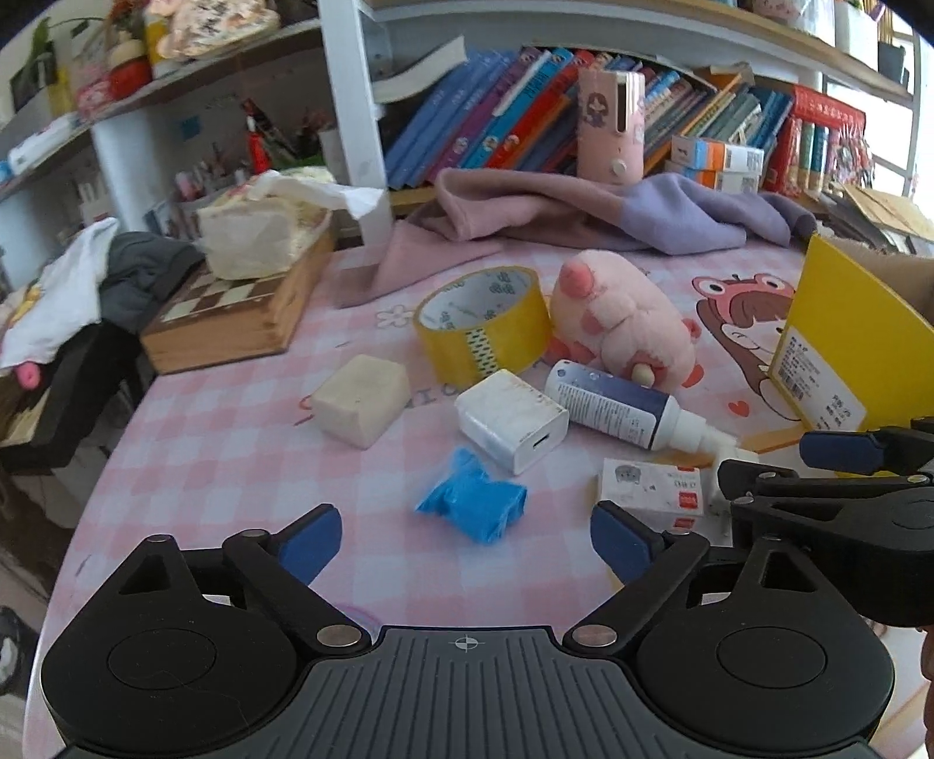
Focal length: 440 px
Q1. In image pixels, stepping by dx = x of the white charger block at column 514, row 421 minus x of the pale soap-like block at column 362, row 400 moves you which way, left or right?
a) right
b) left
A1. a)

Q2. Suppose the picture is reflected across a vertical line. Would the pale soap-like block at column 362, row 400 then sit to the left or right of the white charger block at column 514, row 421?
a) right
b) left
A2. a)

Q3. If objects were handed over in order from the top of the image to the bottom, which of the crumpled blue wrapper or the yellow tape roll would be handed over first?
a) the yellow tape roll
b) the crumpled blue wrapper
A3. a)

